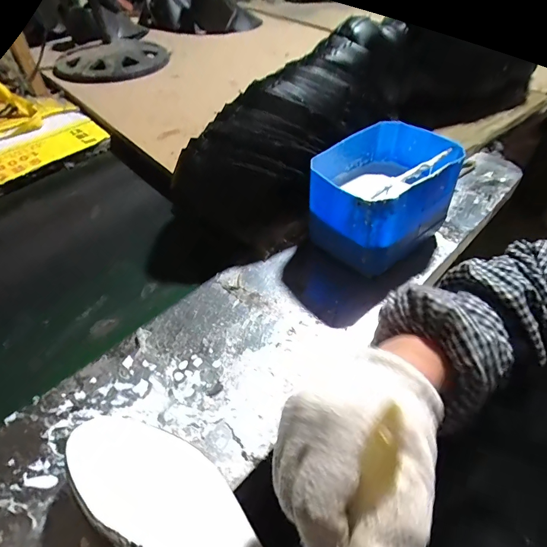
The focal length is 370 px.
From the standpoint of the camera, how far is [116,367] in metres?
0.426

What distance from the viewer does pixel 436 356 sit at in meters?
0.240

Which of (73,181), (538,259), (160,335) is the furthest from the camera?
(73,181)

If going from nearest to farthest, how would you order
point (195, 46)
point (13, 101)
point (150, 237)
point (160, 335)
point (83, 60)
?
point (160, 335), point (150, 237), point (13, 101), point (83, 60), point (195, 46)

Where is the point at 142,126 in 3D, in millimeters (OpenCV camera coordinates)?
(-277, -312, 790)

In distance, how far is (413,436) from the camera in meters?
0.186

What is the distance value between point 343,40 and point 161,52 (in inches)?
25.21

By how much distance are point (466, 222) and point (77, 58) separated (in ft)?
3.346

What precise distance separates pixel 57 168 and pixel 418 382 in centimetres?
76.4

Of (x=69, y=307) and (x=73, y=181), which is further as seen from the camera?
(x=73, y=181)

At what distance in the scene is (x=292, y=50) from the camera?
1.018 metres

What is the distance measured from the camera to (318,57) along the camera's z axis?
56.4 cm

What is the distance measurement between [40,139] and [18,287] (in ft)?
1.335

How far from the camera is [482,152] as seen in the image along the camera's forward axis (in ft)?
2.414

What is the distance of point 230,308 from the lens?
47.7cm

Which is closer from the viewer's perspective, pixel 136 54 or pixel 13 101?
pixel 13 101

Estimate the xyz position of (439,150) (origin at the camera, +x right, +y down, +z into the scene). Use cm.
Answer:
(22.9, -16.9, 51.4)

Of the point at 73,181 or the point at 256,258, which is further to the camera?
the point at 73,181

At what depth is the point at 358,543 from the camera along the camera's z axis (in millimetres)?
163

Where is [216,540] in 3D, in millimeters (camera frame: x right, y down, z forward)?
(-39, 183, 256)

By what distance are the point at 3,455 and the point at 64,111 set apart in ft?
2.582

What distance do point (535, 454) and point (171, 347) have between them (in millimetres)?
353

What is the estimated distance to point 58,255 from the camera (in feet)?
1.807
